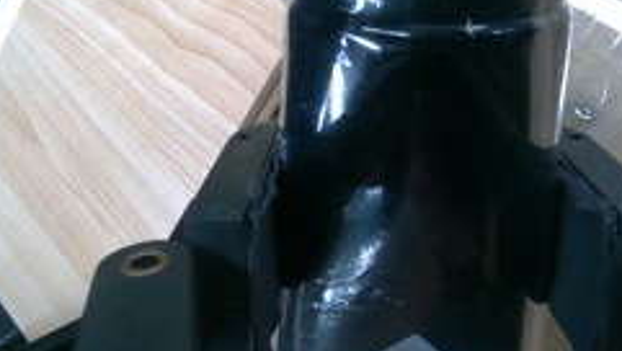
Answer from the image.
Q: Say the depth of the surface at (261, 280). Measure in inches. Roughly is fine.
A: Looks like 3 inches.
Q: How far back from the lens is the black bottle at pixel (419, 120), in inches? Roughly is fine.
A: 3 inches or so.
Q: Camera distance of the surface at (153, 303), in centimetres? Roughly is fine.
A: I'd say 6 centimetres.
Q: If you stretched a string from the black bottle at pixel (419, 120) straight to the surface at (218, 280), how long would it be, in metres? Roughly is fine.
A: Close to 0.03 metres.
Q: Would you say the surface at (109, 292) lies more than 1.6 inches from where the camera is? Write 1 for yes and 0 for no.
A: 1
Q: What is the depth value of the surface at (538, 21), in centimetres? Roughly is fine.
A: About 7 centimetres from the camera.
